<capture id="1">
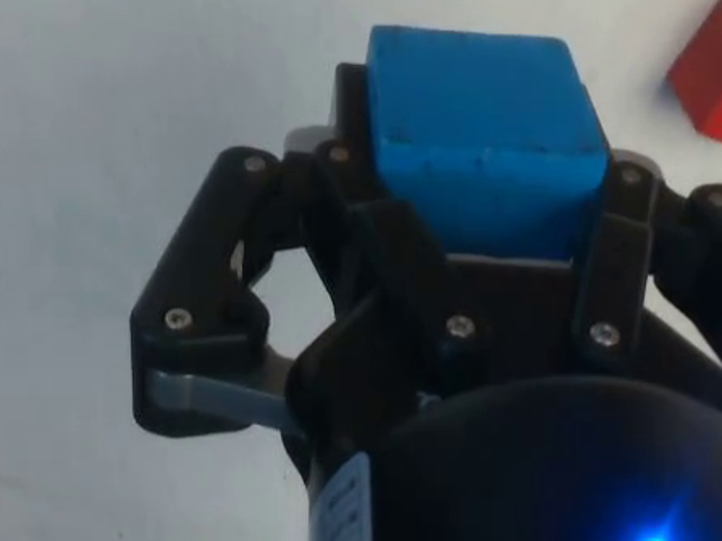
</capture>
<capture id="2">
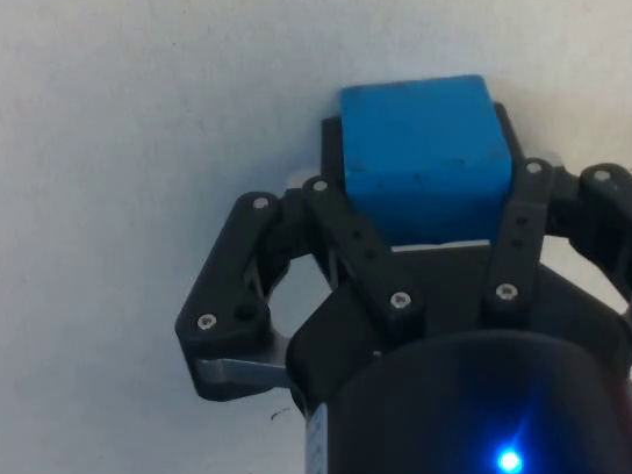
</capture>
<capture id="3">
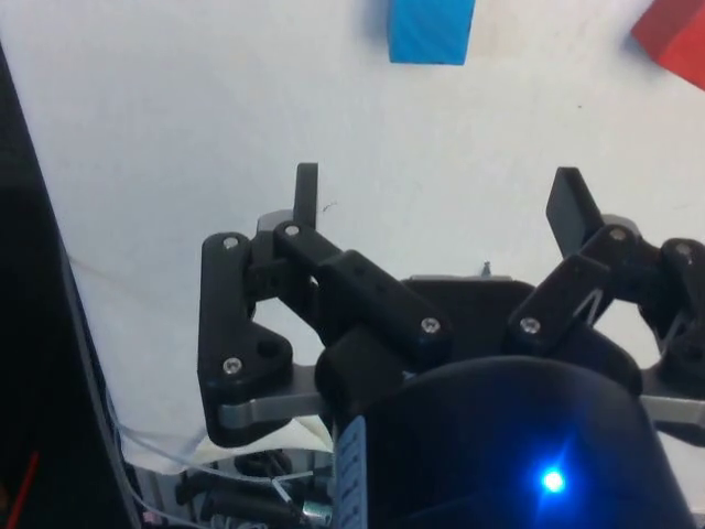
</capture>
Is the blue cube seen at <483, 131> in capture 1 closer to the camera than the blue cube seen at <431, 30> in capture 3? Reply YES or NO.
YES.
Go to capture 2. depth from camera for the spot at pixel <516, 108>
About 24.9 cm.
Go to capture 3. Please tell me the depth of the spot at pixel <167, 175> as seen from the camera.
About 55.3 cm.
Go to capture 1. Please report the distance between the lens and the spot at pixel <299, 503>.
About 66.7 cm.
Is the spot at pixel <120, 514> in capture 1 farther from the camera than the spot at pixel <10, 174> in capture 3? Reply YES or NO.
NO.
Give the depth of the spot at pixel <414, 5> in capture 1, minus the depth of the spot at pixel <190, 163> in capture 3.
-12.0 cm.
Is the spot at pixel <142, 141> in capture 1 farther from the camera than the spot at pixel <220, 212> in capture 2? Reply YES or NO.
YES.
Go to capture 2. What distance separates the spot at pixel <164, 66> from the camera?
About 24.6 cm.
